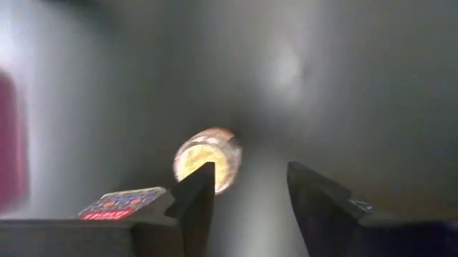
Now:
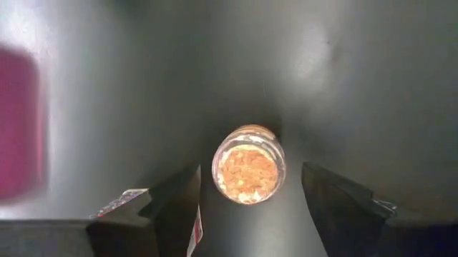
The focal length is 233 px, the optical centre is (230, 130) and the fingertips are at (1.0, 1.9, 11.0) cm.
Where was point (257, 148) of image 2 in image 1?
[211, 147]
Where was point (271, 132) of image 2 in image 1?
[231, 134]
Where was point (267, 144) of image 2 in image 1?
[222, 144]
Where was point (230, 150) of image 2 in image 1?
[188, 150]
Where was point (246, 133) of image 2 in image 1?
[204, 135]
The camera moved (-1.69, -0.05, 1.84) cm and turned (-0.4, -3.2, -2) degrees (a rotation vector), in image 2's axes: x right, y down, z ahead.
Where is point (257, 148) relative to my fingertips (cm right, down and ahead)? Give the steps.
In image 1: (211, 147)
Lens distortion: small
With the camera's turn undone = (211, 147) rotated by (0.4, 3.2, 2) degrees = (224, 145)
Shift in x = 224 - 257 = -33 px
Pixels from centre = 224 - 230 = -6 px
Depth = (focal length * move right - pixels from centre * move ahead) / shift = (233 * (-1.69) - (-6) * 1.84) / (-33) = (-393.77 - (-11.04)) / (-33) = -382.73 / (-33) = 11.6 cm
Right of the camera = (x - centre x) * depth / focal length = (257 - 230) * 11.6 / 233 = 1.3 cm
Down from the camera = (y - centre y) * depth / focal length = (148 - 130) * 11.6 / 233 = 0.9 cm
From the fingertips = (right, down, depth) - fingertips = (1.3, 0.9, 11.6) - (1.0, 1.9, 11.0) = (0.3, -1.0, 0.6) cm
Is that point where the fingertips would close? maybe
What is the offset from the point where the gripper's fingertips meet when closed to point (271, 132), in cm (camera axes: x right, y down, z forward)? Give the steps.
In image 1: (231, 134)
Lens distortion: small
With the camera's turn undone = (231, 134) rotated by (0.4, 3.2, 2) degrees = (244, 133)
Shift in x = 244 - 271 = -27 px
Pixels from centre = 244 - 230 = 14 px
Depth = (focal length * move right - pixels from centre * move ahead) / shift = (233 * (-1.69) - 14 * 1.84) / (-27) = (-393.77 - 25.76) / (-27) = -419.53 / (-27) = 15.5 cm
Right of the camera = (x - centre x) * depth / focal length = (271 - 230) * 15.5 / 233 = 2.7 cm
Down from the camera = (y - centre y) * depth / focal length = (132 - 130) * 15.5 / 233 = 0.1 cm
From the fingertips = (right, down, depth) - fingertips = (2.7, 0.1, 15.5) - (1.0, 1.9, 11.0) = (1.7, -1.8, 4.5) cm
Is that point where the fingertips would close? no
